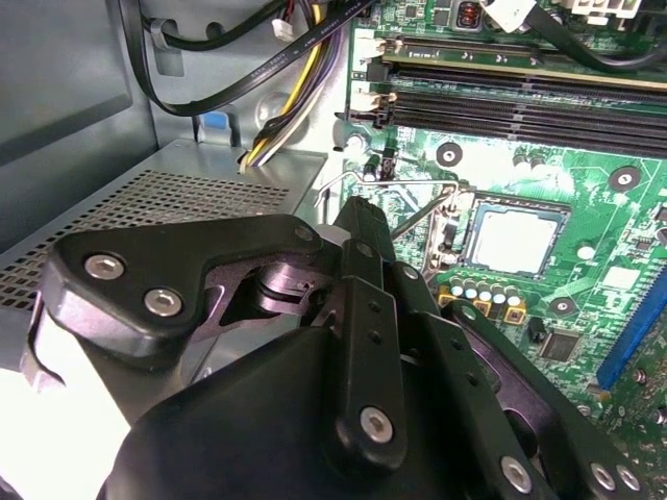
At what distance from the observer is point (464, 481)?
2.60 inches

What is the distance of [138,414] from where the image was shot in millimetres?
60

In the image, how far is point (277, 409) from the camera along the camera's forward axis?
6.6cm

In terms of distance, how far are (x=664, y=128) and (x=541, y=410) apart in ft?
0.454

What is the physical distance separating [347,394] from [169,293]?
0.115 ft

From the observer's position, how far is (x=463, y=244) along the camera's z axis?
21.1 centimetres

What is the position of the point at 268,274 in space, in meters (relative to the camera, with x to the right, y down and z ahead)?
(-0.017, 0.007, 0.111)

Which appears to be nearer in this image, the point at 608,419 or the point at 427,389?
the point at 427,389

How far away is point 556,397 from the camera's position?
0.309ft

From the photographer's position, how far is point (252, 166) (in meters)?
0.201

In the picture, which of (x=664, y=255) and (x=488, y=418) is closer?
(x=488, y=418)

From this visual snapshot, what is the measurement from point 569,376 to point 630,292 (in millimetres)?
69

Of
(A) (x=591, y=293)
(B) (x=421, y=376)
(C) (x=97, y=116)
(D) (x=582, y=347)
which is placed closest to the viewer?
(B) (x=421, y=376)

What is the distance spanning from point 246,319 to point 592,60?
132 millimetres

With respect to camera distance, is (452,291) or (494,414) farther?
(452,291)

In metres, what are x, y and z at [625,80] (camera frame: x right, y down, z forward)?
(0.091, -0.052, 0.126)

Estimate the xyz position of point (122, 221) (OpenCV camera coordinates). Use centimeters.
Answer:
(-8.1, -1.0, 15.8)

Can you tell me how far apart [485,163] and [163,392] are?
0.168 metres

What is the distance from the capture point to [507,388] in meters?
0.100

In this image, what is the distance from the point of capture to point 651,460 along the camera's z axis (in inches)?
7.43

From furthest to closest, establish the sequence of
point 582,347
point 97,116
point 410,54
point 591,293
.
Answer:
point 582,347 > point 591,293 > point 97,116 > point 410,54

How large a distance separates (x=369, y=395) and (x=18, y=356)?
93mm

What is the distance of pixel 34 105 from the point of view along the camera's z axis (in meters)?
0.154
